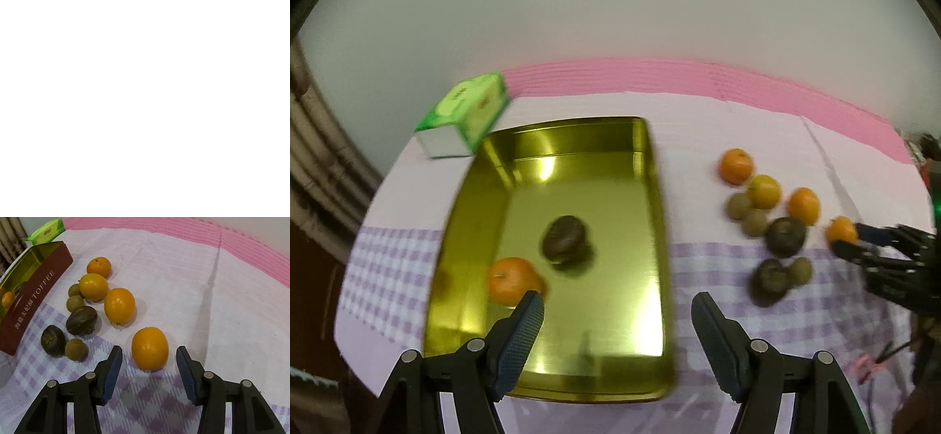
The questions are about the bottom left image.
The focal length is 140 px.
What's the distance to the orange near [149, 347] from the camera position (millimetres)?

Depth: 112 mm.

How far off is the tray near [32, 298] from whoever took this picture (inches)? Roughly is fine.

Maybe 7 in.

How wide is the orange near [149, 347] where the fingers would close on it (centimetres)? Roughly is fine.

Best guess: 3 cm.

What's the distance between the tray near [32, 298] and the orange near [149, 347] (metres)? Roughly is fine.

0.21 m or so.

